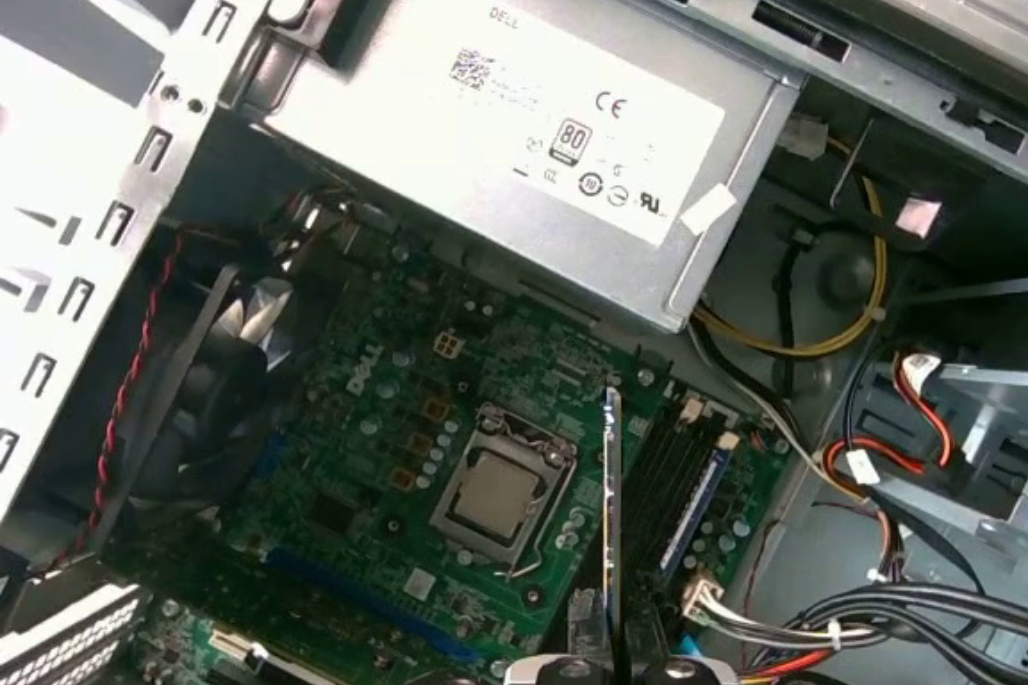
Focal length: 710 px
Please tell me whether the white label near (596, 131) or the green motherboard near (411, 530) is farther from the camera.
green motherboard

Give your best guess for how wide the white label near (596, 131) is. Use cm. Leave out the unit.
4.3

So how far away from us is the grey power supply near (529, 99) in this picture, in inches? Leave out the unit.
7.8

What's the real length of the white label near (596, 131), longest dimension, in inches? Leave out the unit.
3.0

